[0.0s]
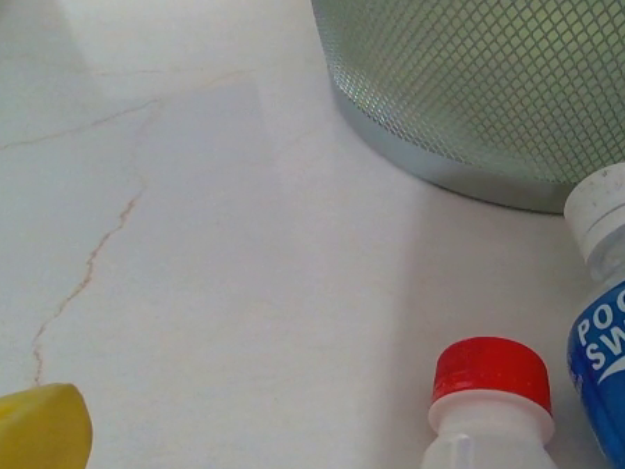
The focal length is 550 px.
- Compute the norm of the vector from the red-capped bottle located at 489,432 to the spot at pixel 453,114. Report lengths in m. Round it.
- 0.11 m
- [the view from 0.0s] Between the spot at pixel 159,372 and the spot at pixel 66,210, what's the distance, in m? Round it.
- 0.09 m
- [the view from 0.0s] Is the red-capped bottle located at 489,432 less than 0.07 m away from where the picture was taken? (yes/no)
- no
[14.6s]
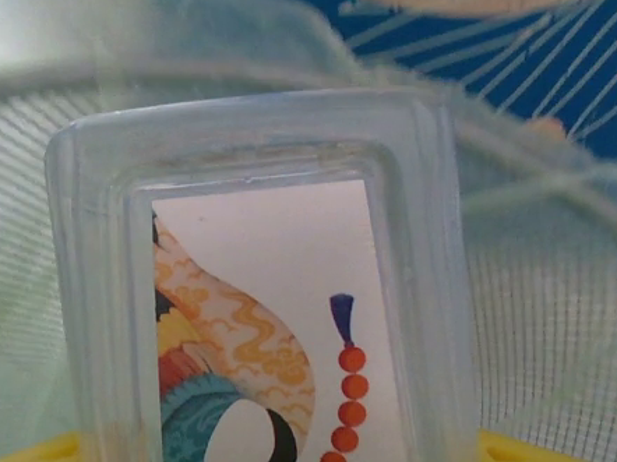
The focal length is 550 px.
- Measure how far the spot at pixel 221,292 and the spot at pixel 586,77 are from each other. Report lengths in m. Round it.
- 0.24 m
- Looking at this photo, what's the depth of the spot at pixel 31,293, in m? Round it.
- 0.17 m
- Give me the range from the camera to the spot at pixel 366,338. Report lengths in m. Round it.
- 0.07 m
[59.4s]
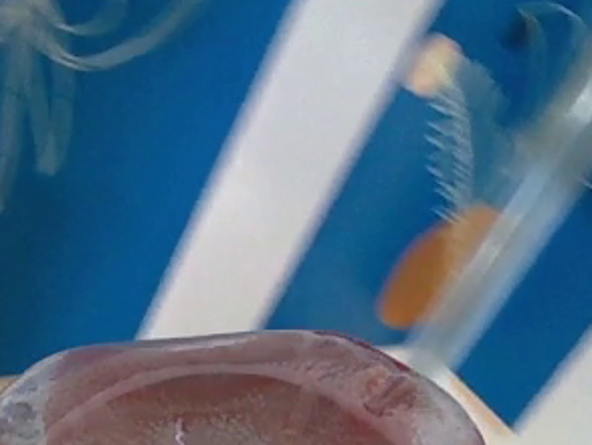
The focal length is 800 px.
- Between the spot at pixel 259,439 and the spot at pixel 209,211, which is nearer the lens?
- the spot at pixel 259,439
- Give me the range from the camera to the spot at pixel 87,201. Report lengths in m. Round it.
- 0.52 m
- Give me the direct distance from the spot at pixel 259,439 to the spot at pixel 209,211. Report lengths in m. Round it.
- 0.52 m
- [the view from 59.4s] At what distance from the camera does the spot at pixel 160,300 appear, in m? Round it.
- 0.62 m
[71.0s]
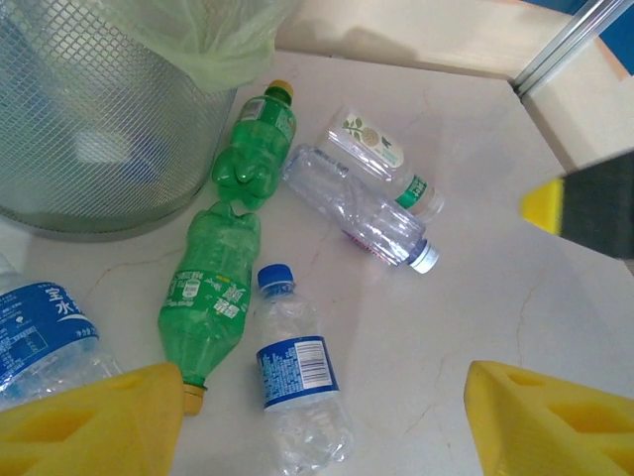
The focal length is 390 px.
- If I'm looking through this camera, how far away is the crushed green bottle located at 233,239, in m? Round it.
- 0.31 m
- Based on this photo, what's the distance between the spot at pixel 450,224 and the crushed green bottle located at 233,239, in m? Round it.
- 0.30 m
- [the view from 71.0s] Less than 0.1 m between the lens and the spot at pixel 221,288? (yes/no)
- no
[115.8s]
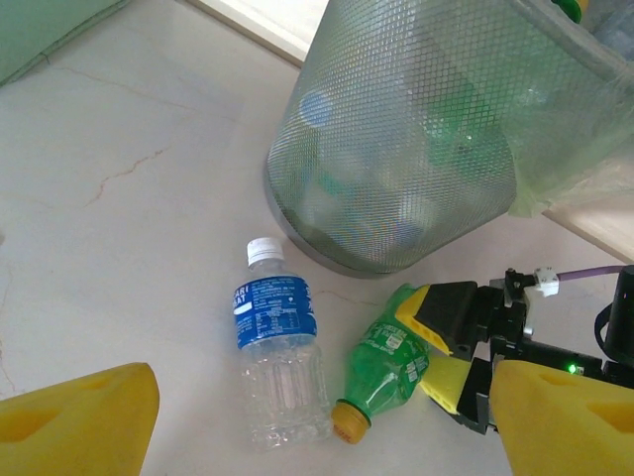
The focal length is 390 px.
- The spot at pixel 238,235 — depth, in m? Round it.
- 0.37 m
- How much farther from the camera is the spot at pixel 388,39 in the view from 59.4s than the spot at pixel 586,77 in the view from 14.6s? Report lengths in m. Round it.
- 0.35 m
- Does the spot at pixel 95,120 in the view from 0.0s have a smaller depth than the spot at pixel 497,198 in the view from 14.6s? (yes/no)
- no
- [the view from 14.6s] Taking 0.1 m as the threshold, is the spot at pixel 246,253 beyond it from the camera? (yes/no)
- no
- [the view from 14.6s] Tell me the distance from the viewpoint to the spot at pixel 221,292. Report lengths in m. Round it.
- 0.07 m
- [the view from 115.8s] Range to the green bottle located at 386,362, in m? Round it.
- 0.31 m
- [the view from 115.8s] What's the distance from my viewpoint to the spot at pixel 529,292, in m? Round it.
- 0.30 m
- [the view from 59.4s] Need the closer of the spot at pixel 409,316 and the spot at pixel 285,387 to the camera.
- the spot at pixel 285,387
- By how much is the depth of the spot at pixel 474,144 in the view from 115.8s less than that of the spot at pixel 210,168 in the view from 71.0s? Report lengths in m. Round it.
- 0.14 m
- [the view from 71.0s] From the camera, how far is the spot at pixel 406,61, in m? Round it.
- 0.66 m
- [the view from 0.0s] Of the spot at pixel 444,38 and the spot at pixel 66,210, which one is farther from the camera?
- the spot at pixel 66,210
